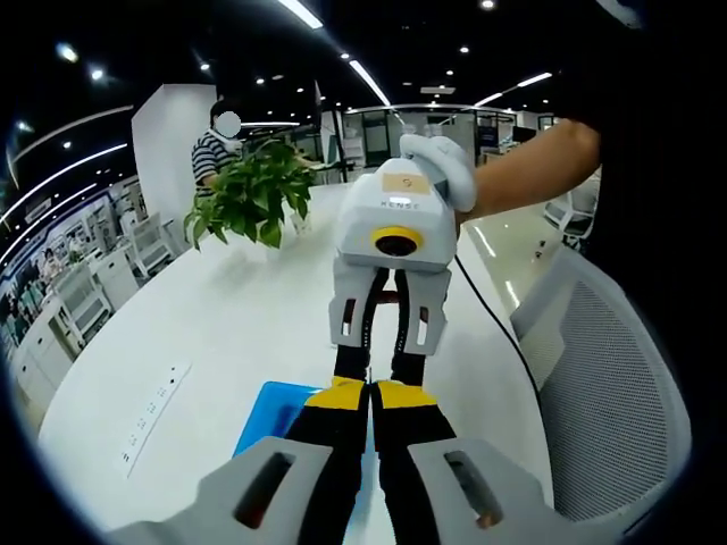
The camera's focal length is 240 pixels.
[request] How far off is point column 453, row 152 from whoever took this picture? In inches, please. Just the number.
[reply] 5
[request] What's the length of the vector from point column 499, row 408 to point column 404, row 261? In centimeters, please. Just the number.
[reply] 25
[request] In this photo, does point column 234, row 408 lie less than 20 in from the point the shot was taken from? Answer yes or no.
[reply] Yes
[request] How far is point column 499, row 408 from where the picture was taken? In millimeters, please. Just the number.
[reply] 242
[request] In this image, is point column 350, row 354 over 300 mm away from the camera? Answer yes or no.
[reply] No
